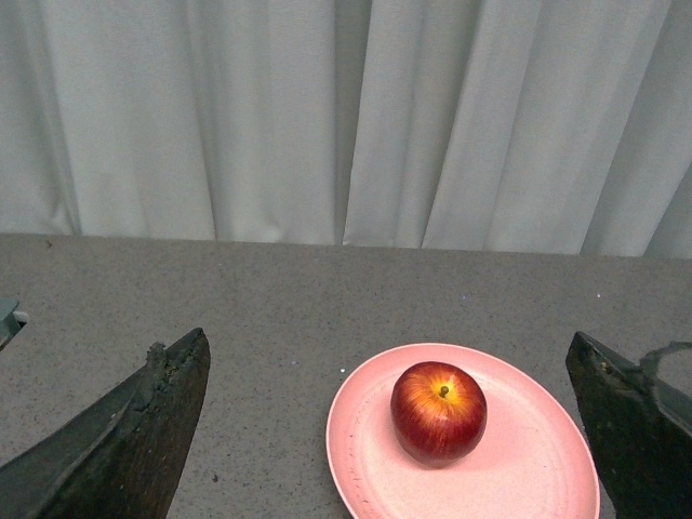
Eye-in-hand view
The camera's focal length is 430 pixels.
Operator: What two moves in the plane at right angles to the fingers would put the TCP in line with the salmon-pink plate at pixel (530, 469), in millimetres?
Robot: Right: 150 mm / down: 271 mm.
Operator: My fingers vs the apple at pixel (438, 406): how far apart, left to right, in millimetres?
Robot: Right: 64 mm.
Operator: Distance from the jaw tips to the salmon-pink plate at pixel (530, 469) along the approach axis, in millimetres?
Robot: 153 mm.
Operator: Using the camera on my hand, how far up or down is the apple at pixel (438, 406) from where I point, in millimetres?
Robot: Down: 201 mm.
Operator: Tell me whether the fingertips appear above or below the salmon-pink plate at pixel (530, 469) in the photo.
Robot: Above.
